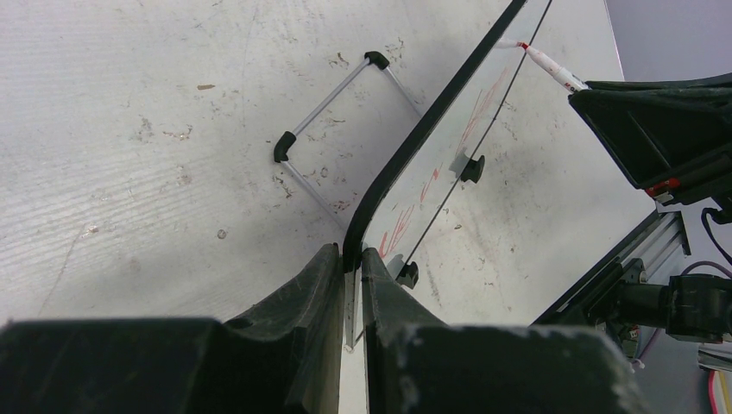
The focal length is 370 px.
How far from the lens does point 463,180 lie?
1.345ft

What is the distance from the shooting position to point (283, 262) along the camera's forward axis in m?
0.30

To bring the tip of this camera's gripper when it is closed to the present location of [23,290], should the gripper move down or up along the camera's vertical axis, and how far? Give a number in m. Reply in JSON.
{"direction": "down", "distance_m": 0.028}

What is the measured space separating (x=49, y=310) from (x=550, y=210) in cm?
52.6

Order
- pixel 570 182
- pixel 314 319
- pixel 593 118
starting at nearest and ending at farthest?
pixel 314 319 → pixel 593 118 → pixel 570 182

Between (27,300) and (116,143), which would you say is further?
(116,143)

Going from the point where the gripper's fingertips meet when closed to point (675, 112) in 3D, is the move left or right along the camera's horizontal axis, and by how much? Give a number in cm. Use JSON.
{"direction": "right", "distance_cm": 20.8}

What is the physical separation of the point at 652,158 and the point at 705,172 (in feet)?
0.10

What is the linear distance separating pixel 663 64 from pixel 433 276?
654 mm

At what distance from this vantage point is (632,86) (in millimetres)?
264

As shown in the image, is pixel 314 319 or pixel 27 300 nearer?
pixel 314 319

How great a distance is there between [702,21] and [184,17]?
799 mm

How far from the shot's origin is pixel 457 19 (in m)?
0.43

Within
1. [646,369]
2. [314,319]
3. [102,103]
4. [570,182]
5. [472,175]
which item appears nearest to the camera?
[314,319]

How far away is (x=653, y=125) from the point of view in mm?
250

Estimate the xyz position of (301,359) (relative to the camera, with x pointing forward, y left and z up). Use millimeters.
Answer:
(56, 9, -22)

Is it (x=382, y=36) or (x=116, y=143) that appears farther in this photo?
(x=382, y=36)

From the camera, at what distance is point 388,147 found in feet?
1.19

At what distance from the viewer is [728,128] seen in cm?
22.7

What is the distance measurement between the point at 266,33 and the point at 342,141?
10.8 centimetres

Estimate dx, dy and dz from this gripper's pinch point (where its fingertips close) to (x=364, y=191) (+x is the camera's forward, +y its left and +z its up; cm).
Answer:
(19.5, -0.6, 3.6)

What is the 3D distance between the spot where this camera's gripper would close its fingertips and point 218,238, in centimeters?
15.8

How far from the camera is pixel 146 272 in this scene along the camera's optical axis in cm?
24.5

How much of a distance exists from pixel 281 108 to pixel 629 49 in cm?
71.0

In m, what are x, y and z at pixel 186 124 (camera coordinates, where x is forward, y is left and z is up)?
(0.267, 0.128, 0.063)

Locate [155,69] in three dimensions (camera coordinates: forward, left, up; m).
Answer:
(0.259, 0.146, 0.100)

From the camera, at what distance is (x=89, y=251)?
0.753 ft
